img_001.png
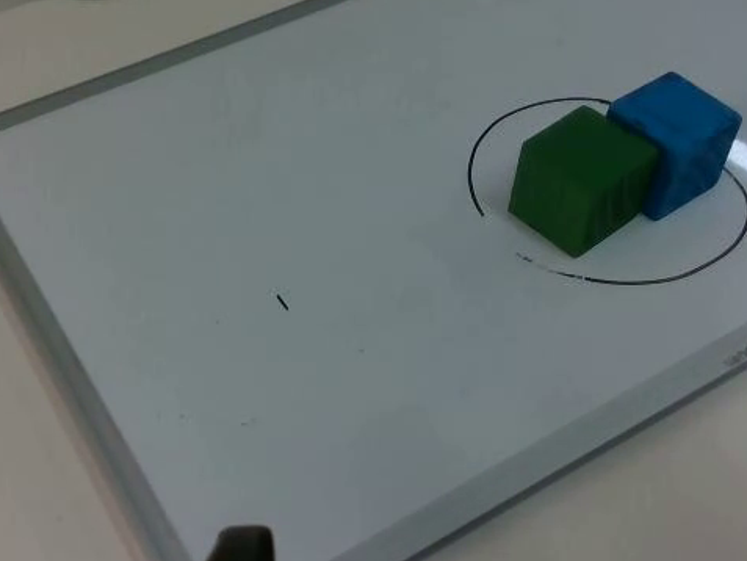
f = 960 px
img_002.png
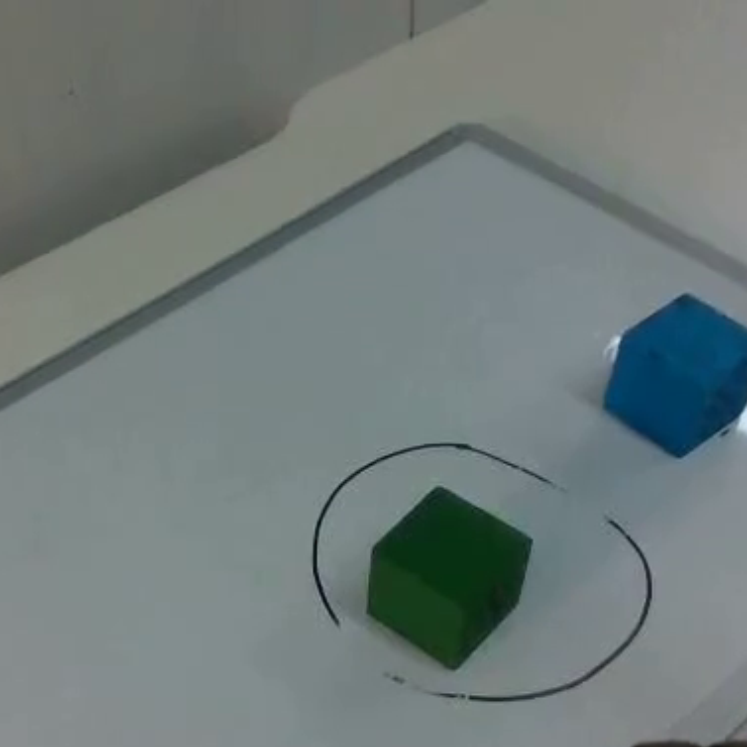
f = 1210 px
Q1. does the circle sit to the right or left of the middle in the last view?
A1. right

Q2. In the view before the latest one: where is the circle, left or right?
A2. right

